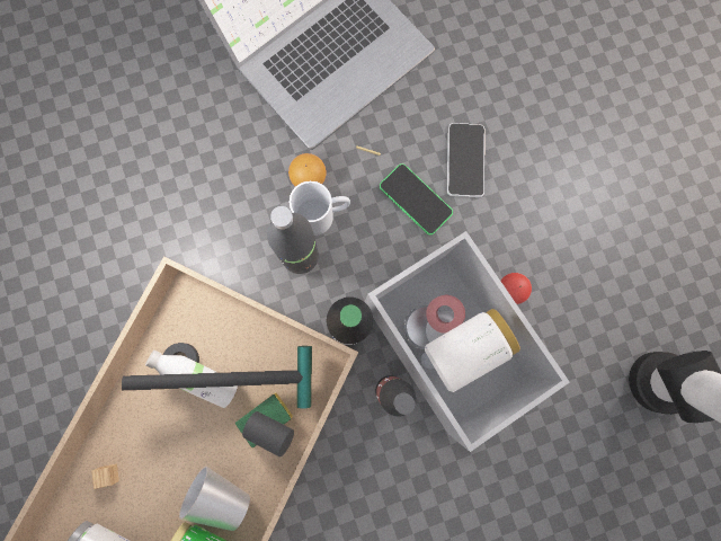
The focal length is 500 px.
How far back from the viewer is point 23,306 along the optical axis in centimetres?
97.1

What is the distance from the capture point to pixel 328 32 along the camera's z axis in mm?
1068

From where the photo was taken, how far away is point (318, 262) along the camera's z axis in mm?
1003

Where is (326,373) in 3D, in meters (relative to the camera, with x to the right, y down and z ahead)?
(-0.067, 0.200, 0.966)

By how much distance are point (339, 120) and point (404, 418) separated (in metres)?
0.619

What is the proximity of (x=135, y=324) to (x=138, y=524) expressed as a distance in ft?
1.209

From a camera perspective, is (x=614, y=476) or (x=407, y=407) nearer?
(x=407, y=407)

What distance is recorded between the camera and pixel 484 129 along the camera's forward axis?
3.475ft

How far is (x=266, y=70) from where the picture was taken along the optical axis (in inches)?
41.38

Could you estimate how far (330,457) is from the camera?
0.946m

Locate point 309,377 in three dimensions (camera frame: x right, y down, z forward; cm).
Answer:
(-9.3, 19.4, 90.5)

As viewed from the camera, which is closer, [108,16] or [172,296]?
[172,296]

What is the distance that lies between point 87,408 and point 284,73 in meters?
0.755

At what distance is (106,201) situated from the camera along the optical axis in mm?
1009

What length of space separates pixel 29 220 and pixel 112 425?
1.452 ft

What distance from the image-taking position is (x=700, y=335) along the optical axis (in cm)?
100.5

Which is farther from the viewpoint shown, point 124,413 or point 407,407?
point 124,413

